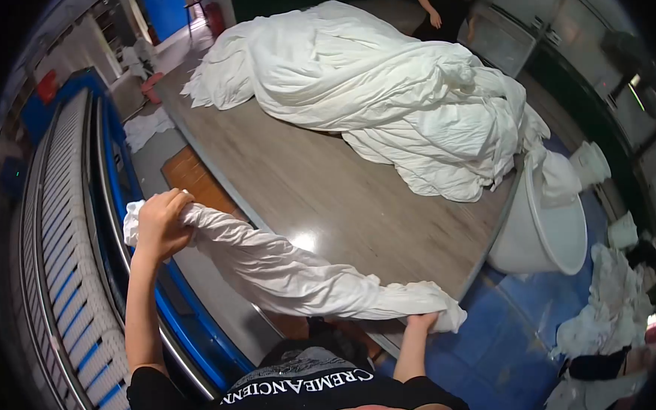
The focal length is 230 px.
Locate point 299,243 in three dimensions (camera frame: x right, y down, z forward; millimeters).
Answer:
(-107, 147, 862)

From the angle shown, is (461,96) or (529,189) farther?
(529,189)

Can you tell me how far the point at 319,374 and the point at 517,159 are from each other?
5.242 feet

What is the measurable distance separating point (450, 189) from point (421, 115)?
362mm

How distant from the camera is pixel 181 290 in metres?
1.055

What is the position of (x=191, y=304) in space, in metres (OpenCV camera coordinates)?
(-0.791, 0.566, 1.068)

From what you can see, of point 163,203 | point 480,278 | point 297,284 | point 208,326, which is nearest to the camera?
point 163,203

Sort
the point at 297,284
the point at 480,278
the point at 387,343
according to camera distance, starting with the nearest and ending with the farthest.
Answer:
the point at 297,284
the point at 387,343
the point at 480,278

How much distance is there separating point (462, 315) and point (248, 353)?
114.5cm

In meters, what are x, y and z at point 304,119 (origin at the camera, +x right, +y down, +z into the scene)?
(-0.109, -0.396, 1.010)

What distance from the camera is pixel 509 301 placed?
4.201 feet

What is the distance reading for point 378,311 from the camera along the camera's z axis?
1.896ft

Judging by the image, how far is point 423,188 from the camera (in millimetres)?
949

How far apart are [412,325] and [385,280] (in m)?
0.271

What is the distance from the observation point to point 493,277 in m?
1.329

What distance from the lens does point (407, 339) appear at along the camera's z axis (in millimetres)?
495

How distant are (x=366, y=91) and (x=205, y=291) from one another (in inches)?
55.68

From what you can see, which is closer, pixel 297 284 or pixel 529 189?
pixel 297 284

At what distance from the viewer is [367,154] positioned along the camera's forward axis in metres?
1.007

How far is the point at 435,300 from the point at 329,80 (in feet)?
2.953

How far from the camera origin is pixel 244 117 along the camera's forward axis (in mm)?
1110

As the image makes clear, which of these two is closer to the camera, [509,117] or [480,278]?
[509,117]

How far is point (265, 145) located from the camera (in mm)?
1023
